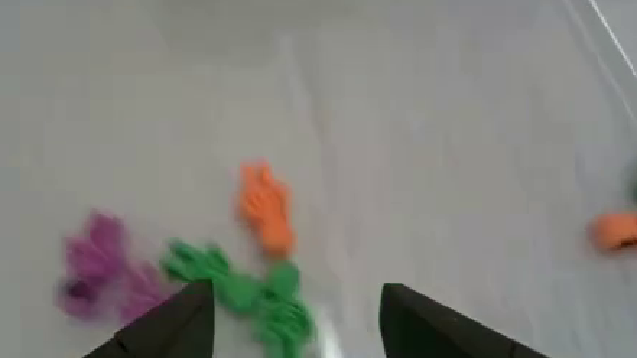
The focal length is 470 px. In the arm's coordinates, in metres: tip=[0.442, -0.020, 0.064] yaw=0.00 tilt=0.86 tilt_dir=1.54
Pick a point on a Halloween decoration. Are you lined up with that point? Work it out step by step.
Halloween decoration: pixel (244, 280)
Going straight down, the gripper lands at: (280, 349)
Error right in the picture ≈ -0.012 m
Error up in the picture ≈ 0.022 m
Picture right, in the arm's axes = (cos(yaw), sin(yaw)) = (cos(0.00), sin(0.00)) = (1.000, 0.000)
Picture up, in the arm's axes = (-sin(yaw), cos(yaw)) = (0.000, 1.000)
Move = error right × picture right + error up × picture up = -0.012 × (1.000, 0.000) + 0.022 × (0.000, 1.000) = (-0.012, 0.022) m
Target = tip + move = (0.442, -0.020) + (-0.012, 0.022) = (0.430, 0.002) m
Distance to move = √((-0.012)² + 0.022²) = 0.025 m
Lined up (within 0.02 m)? 0.025 ≥ 0.02, so no
